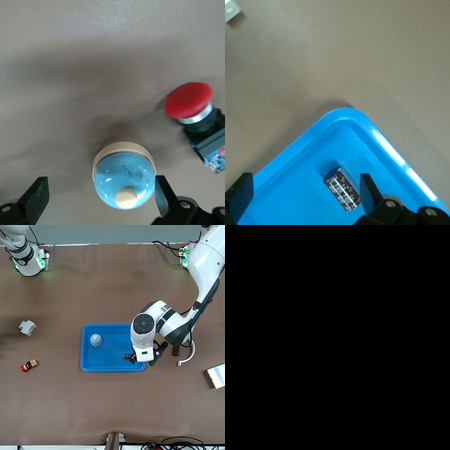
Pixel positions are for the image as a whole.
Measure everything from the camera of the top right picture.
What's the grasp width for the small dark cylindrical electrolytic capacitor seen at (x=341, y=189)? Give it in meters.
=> The span of the small dark cylindrical electrolytic capacitor seen at (x=341, y=189) from edge to edge is 0.025 m.
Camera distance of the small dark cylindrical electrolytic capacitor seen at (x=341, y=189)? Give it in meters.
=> The range from the camera to the small dark cylindrical electrolytic capacitor seen at (x=341, y=189) is 0.223 m.
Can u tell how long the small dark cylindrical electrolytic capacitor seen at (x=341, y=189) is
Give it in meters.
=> Judging from the image, the small dark cylindrical electrolytic capacitor seen at (x=341, y=189) is about 0.053 m long.
